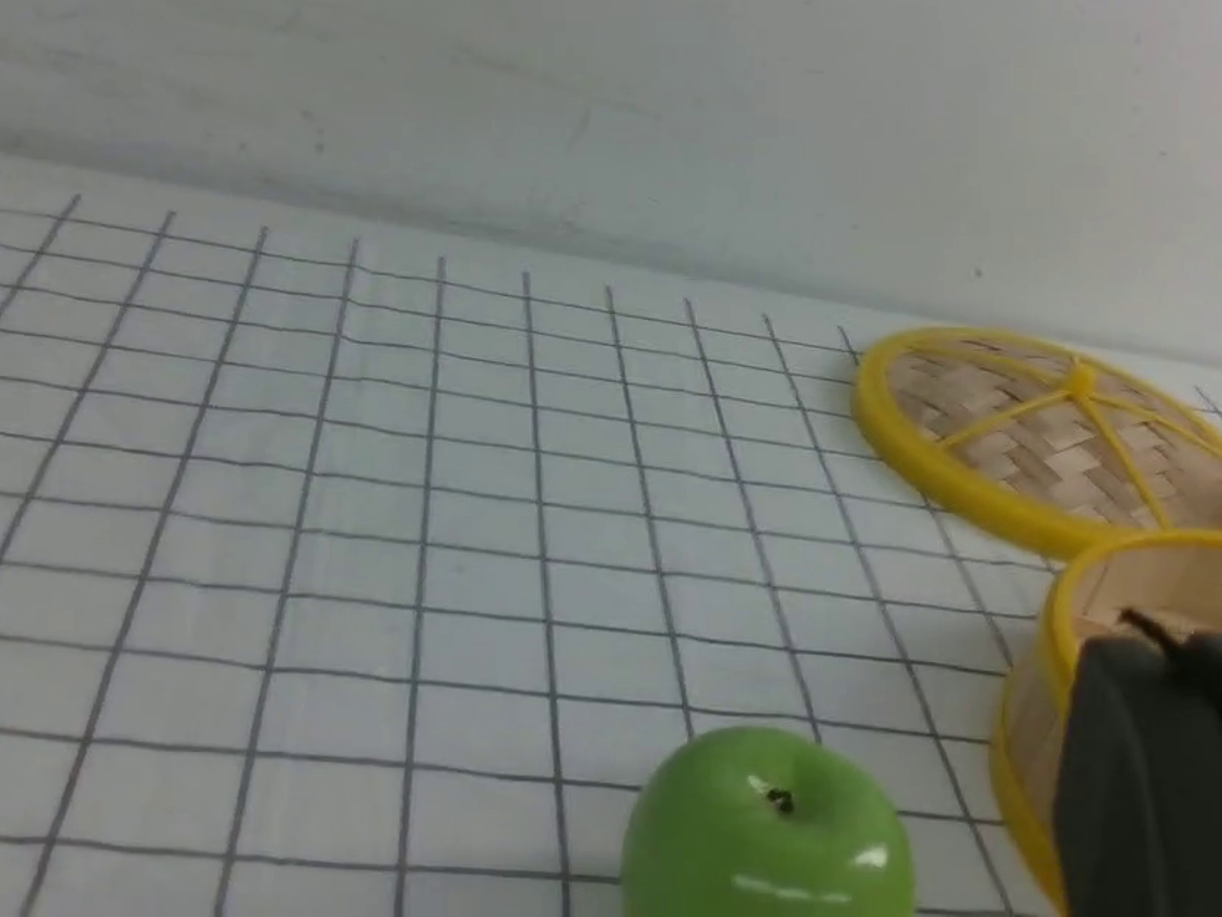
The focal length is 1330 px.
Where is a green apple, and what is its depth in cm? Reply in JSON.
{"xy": [764, 838], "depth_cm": 33.8}
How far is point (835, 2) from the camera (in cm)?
74.8
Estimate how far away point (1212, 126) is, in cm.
80.0
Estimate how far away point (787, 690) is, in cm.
49.2
